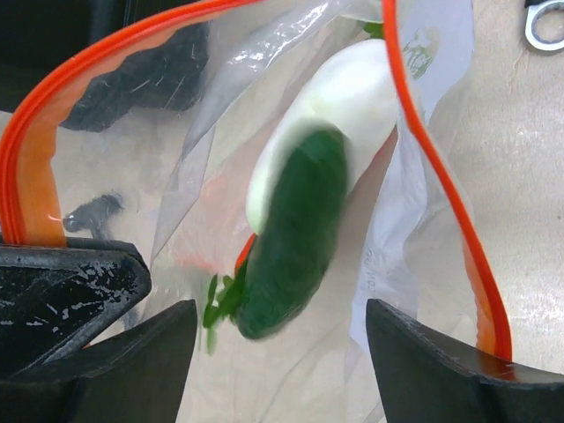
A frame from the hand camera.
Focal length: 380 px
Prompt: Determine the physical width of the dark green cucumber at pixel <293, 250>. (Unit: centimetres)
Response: 4 centimetres

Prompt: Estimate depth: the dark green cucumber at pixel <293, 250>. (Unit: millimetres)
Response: 204 millimetres

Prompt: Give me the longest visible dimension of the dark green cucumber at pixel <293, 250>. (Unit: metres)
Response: 0.13 metres

